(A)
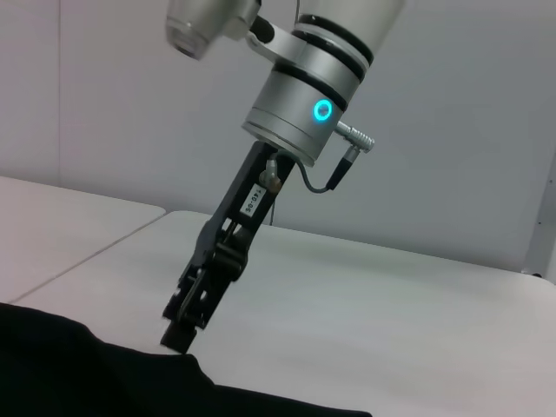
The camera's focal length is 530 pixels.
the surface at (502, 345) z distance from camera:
55 cm
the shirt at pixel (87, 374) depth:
41 cm
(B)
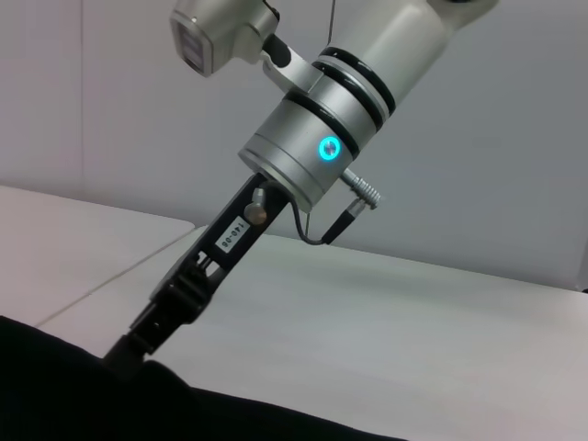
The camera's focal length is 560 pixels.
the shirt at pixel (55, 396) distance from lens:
41 cm
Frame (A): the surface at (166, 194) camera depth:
88 cm
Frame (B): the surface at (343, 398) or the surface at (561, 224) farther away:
the surface at (561, 224)
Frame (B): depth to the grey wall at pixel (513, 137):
75 cm
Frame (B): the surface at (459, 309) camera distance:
65 cm
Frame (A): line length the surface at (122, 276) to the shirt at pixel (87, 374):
20 cm
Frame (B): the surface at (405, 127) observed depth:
78 cm
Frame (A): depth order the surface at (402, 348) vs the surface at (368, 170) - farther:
the surface at (368, 170)
